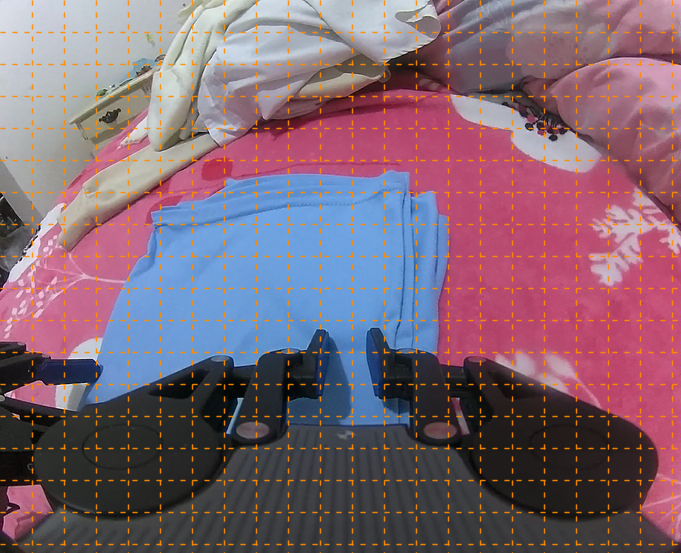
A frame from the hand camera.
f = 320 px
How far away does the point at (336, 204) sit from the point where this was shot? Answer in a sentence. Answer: From the look of it, the point at (336, 204) is 0.196 metres from the camera.
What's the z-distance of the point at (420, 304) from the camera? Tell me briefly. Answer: The depth of the point at (420, 304) is 0.149 metres.
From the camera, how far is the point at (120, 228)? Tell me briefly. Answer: The depth of the point at (120, 228) is 0.281 metres.
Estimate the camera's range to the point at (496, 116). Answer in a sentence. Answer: In camera coordinates, the point at (496, 116) has a depth of 0.272 metres.
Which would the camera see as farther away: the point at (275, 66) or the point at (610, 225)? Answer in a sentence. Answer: Depth comparison of the point at (275, 66) and the point at (610, 225): the farther is the point at (275, 66).
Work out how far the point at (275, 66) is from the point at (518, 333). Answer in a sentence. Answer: The estimated distance from the point at (518, 333) to the point at (275, 66) is 0.327 metres.
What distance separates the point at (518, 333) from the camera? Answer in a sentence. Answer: Looking through the camera, the point at (518, 333) is about 0.132 metres away.
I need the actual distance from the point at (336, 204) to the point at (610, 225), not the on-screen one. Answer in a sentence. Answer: Going straight from the point at (336, 204) to the point at (610, 225) covers 0.190 metres.
